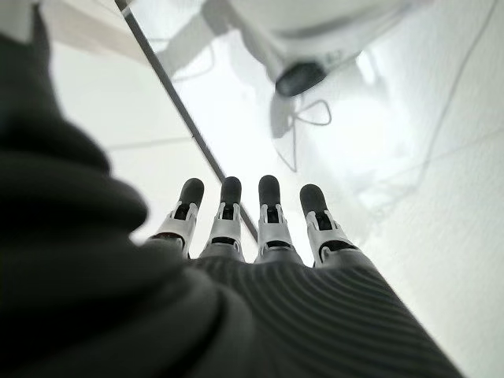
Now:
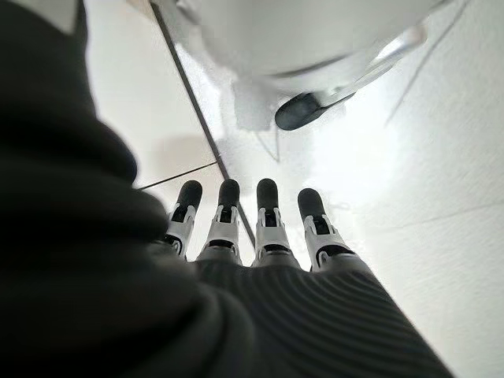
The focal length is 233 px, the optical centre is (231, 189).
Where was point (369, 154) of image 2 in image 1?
[347, 107]
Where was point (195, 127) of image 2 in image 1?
[170, 104]
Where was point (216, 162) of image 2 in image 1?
[196, 137]
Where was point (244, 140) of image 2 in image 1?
[224, 115]
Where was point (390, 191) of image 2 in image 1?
[375, 142]
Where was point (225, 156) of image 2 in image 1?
[208, 134]
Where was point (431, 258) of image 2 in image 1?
[429, 207]
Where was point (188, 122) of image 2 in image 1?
[161, 98]
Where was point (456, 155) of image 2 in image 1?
[437, 91]
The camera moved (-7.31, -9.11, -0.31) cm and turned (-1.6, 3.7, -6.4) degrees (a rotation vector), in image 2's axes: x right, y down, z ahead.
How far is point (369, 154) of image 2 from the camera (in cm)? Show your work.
Match in image 1: (347, 107)
Lens distortion: small
With the camera's turn undone = (347, 107) rotated by (1.6, -3.7, 6.4) degrees = (338, 115)
Shift in y = 115 - 154 = -39 px
Pixels from centre = 115 - 189 = -74 px
Depth = (focal length × move down - pixels from centre × move ahead) / shift = (233 × (-9.11) - (-74) × (-0.31)) / (-39) = (-2122.63 - 22.94) / (-39) = -2145.57 / (-39) = 55.0 cm
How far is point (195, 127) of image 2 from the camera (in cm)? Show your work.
Match in image 1: (170, 104)
Lens distortion: small
With the camera's turn undone = (170, 104) rotated by (1.6, -3.7, 6.4) degrees = (163, 88)
Shift in y = 88 - 127 = -39 px
Pixels from centre = 88 - 189 = -101 px
Depth = (focal length × move down - pixels from centre × move ahead) / shift = (233 × (-9.11) - (-101) × (-0.31)) / (-39) = (-2122.63 - 31.31) / (-39) = -2153.94 / (-39) = 55.2 cm
